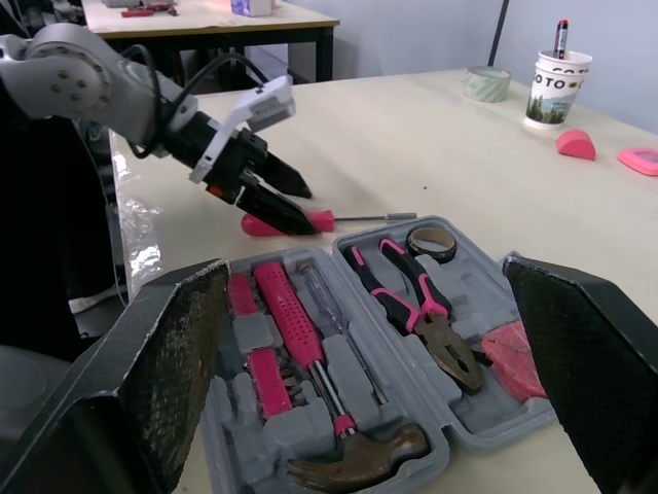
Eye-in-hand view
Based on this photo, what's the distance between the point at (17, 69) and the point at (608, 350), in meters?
Looks like 0.374 meters.
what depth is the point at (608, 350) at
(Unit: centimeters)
Depth: 6.5 centimeters.
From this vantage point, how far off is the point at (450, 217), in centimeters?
That's 41.6 centimeters.
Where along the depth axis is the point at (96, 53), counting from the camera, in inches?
It's 11.9 inches away.
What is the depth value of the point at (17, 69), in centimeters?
That's 28.6 centimeters.
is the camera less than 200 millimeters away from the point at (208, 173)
no
